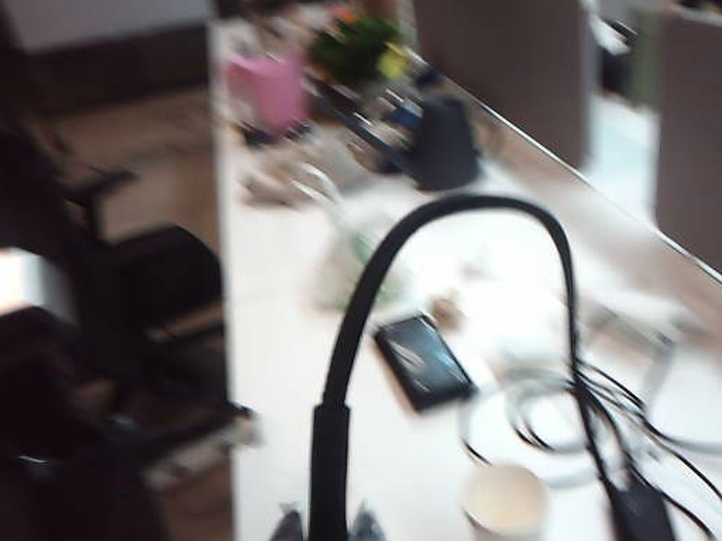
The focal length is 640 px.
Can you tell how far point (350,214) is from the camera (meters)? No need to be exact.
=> The camera sees point (350,214) at a depth of 1.3m.
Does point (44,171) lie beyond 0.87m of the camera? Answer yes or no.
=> Yes.
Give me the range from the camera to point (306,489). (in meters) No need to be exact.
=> Point (306,489) is at a depth of 0.7m.
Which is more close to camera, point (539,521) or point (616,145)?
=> For point (539,521) versus point (616,145), closer to the camera is point (539,521).
